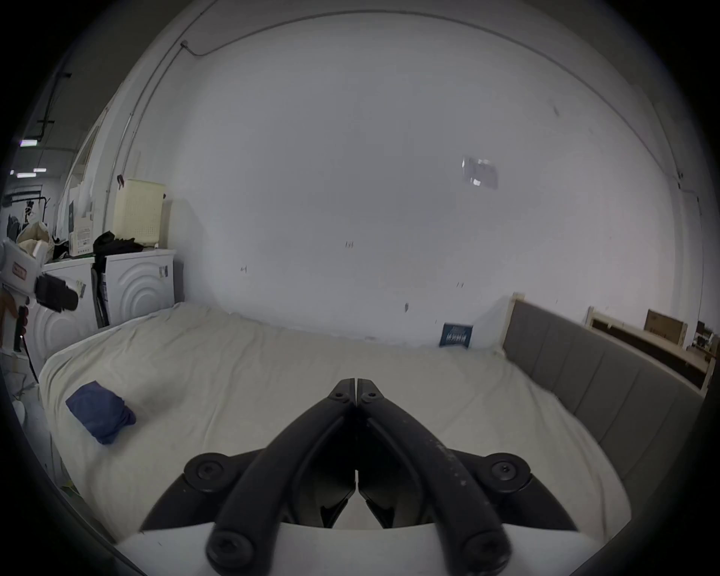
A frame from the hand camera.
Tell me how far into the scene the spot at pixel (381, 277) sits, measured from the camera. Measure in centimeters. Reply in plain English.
I'd say 110.2 cm.

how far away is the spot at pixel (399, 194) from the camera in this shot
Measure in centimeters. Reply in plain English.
The spot at pixel (399, 194) sits about 102.6 cm away.

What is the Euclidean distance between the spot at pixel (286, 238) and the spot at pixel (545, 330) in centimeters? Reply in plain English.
roughly 135.2 cm

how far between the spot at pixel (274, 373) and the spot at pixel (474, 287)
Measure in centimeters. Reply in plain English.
About 104.1 cm, straight-line.

